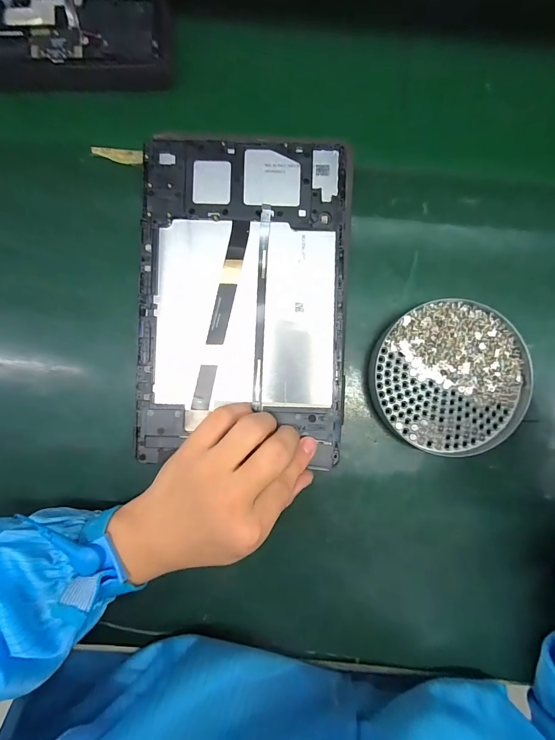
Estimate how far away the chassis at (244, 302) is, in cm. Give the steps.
Edges: (173, 135), (160, 463)
Real size ≈ 24.1 cm
Apparent size = sqrt((173 - 160)^2 + (463 - 135)^2) = 328 px
Focal length ≈ 360 px
Depth = focal length * real size / apparent size = 360 * 24.1 / 328 = 26.5 cm
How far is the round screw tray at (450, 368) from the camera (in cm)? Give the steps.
Edges: (368, 377), (533, 377)
Real size ≈ 12.5 cm
Apparent size = 533 - 368 = 165 px
Depth = focal length * real size / apparent size = 360 * 12.5 / 165 = 27.3 cm
